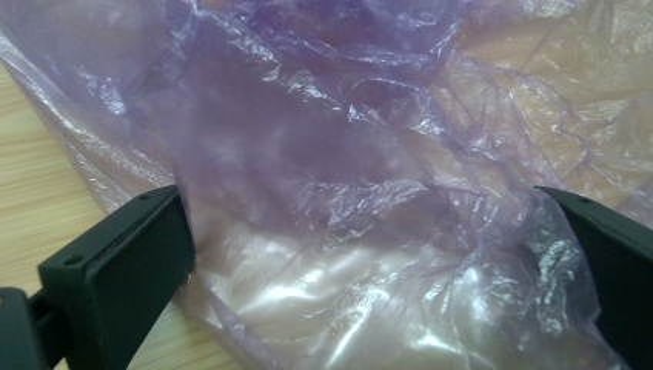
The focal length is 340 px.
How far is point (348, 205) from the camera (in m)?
0.091
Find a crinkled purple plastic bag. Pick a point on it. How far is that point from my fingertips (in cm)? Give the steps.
Where the fingertips would meet: at (356, 190), depth ≈ 11.2 cm
Crinkled purple plastic bag: at (356, 139), depth ≈ 10.0 cm
Forward = object depth − fingertip depth = 10.0 − 11.2 = -1.2 cm
Right of the fingertips ≈ -0.1 cm
Down from the fingertips ≈ -1.5 cm
Distance = √(forward² + right² + down²) = √((-1.2)² + (-0.1)² + (-1.5)²) = 1.9 cm
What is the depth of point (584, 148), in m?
0.105
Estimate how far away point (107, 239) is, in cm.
6.1
